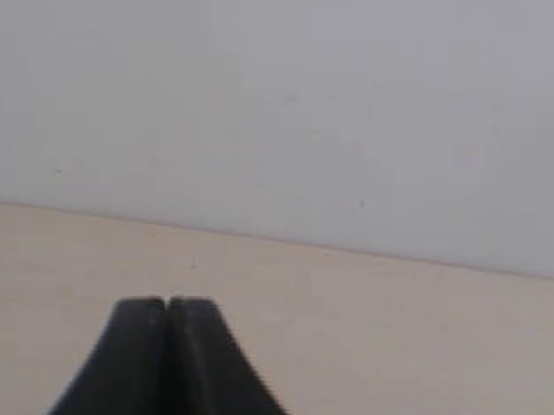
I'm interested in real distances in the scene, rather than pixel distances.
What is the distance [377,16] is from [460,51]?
7.4 cm

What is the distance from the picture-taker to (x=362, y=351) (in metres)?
0.608

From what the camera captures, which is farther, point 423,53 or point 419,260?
point 419,260

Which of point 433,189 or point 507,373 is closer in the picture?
point 507,373

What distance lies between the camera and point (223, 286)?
64.6 cm

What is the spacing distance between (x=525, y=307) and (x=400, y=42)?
9.13 inches

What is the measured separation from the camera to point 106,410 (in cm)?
8.6

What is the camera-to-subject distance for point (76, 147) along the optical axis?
0.681 meters

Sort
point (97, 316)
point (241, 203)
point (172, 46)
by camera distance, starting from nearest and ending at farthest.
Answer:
point (97, 316) → point (172, 46) → point (241, 203)

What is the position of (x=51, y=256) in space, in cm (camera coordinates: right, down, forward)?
(-16.6, 3.7, 62.8)

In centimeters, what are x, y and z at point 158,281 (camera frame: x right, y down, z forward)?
(-8.6, 5.4, 63.2)

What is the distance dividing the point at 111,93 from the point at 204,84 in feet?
0.242

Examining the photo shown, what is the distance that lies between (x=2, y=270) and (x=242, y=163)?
216 millimetres

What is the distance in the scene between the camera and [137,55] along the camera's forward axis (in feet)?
2.144

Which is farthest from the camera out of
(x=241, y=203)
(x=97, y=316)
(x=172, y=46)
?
(x=241, y=203)

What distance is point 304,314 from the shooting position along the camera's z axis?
2.083 ft

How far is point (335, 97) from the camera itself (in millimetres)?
696

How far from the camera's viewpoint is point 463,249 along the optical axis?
77.7 cm

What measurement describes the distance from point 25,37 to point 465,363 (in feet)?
1.293

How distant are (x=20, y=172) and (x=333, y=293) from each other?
267 millimetres

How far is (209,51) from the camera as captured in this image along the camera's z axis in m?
0.662

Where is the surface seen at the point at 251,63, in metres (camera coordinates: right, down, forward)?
(-0.019, -0.112, 0.672)
